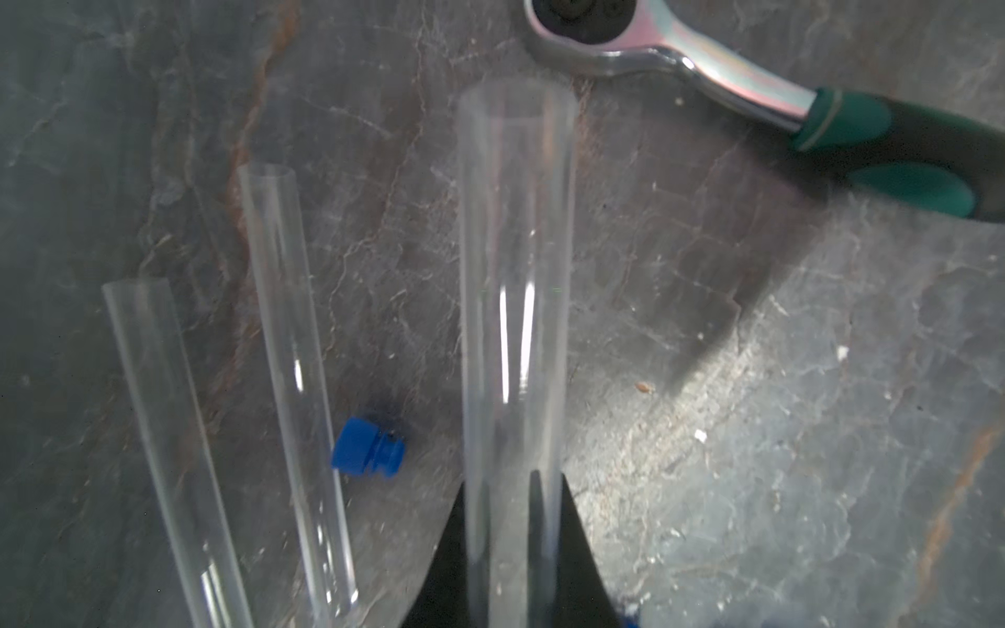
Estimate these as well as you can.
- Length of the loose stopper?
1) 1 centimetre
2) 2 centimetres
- 2)
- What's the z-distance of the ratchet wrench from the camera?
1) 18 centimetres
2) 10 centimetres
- 2)
